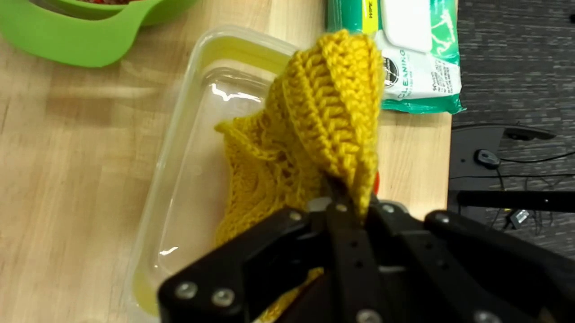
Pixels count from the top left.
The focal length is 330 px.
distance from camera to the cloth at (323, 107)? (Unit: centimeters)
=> Approximately 15.0 cm.
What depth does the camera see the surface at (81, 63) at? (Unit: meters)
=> Close to 0.223 m.
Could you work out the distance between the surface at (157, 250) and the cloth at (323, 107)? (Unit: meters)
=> Estimated: 0.220 m.
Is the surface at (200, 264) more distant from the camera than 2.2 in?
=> yep
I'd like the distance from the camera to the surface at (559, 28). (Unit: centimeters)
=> Looks like 176.6 cm.
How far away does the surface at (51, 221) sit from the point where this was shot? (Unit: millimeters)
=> 278 mm.
